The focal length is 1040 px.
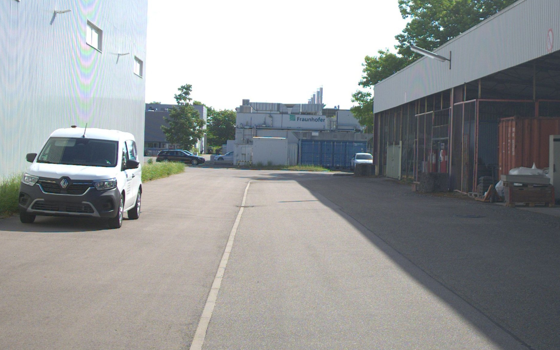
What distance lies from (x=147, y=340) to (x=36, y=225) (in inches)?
414

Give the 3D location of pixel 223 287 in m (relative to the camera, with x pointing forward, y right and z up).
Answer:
(11.95, -0.65, -1.28)

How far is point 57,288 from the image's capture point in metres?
11.1

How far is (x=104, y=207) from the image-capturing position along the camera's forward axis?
18026 millimetres

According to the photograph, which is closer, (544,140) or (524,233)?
(524,233)

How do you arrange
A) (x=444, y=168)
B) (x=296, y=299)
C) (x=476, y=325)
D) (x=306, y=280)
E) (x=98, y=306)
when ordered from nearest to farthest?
(x=476, y=325) < (x=98, y=306) < (x=296, y=299) < (x=306, y=280) < (x=444, y=168)

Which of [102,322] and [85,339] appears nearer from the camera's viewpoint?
[85,339]

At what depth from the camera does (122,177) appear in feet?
60.5

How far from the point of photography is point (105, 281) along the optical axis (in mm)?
11906

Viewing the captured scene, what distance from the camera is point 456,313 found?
979 centimetres

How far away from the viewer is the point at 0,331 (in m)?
8.52

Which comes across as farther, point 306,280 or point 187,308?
point 306,280

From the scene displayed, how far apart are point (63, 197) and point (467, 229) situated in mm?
7742

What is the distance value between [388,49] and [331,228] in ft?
186

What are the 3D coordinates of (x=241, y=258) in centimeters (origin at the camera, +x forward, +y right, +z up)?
(1499, -56, -120)

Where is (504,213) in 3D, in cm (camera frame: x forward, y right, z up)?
(2524, 544, -93)

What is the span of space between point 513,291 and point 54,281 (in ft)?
16.6

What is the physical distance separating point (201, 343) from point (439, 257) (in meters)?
6.96

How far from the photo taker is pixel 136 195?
1948 cm

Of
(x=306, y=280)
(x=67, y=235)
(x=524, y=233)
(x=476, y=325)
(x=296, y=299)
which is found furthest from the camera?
(x=524, y=233)

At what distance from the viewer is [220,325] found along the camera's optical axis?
9.38 m

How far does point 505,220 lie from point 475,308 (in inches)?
518

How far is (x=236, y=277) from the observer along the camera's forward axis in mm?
12809
